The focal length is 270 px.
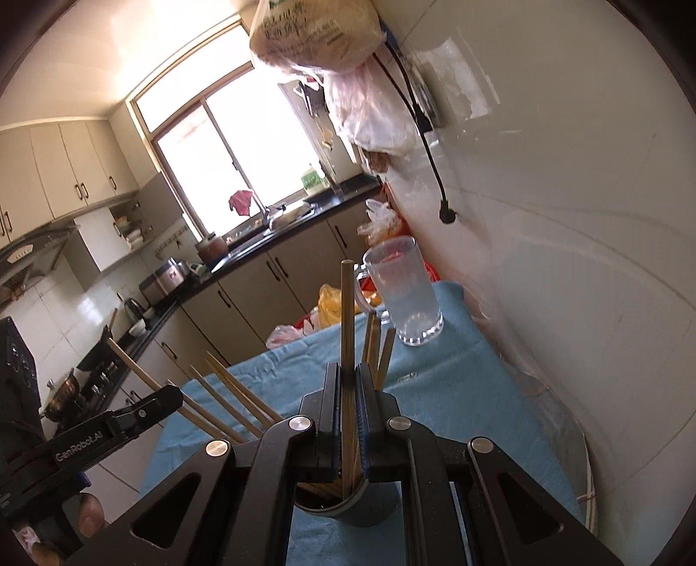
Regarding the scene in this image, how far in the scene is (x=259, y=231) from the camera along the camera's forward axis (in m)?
1.832

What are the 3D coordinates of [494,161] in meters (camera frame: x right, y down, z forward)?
(0.208, -0.192, 0.286)

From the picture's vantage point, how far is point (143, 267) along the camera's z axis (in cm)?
185.7

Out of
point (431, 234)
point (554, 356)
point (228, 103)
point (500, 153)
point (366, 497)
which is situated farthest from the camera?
point (228, 103)

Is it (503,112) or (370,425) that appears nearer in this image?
(370,425)

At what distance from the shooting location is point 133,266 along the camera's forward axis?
5.717ft

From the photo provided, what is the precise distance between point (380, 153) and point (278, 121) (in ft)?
3.942

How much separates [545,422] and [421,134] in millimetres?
549

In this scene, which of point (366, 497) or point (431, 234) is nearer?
point (366, 497)

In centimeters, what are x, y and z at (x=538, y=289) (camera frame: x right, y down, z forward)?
(29.2, -1.8, 32.2)

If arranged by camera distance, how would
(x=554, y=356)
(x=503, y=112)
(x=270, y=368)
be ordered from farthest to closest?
1. (x=270, y=368)
2. (x=554, y=356)
3. (x=503, y=112)

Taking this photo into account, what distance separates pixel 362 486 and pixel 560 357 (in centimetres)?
35.4

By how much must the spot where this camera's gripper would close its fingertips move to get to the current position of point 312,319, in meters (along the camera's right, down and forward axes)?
(-0.103, 0.026, 0.780)

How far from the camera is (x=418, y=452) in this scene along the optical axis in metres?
0.062

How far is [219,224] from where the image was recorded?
1901 mm

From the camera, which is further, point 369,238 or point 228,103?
point 228,103

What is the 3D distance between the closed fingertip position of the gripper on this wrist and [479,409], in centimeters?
22.5

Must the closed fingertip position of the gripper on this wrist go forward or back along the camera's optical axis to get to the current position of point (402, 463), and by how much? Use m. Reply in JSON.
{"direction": "back", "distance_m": 0.067}

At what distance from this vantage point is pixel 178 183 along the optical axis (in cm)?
169.1

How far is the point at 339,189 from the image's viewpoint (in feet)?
5.416

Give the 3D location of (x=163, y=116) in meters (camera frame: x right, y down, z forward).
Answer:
(-1.454, -1.506, 1.401)

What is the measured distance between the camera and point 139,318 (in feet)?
4.904

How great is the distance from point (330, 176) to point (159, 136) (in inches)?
59.69

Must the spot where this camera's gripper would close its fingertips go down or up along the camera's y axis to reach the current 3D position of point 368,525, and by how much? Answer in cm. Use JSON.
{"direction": "down", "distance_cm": 19.3}

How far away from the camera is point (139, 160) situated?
4.795ft

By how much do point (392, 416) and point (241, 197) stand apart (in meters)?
1.797

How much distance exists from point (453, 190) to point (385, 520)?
0.555 m
